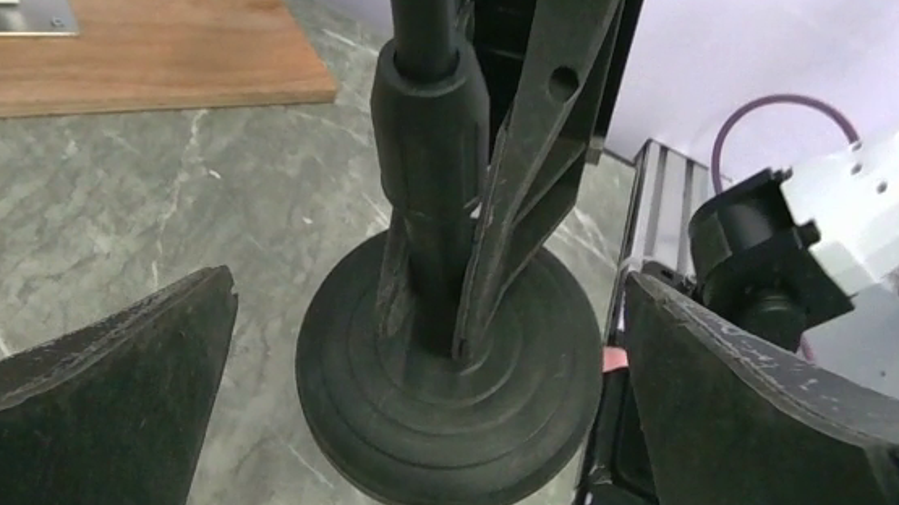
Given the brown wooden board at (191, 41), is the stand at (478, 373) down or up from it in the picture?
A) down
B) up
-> A
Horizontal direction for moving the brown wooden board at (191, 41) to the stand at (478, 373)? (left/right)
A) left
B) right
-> B
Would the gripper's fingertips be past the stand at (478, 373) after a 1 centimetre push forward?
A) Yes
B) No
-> B
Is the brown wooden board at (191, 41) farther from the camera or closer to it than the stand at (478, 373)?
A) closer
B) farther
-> B
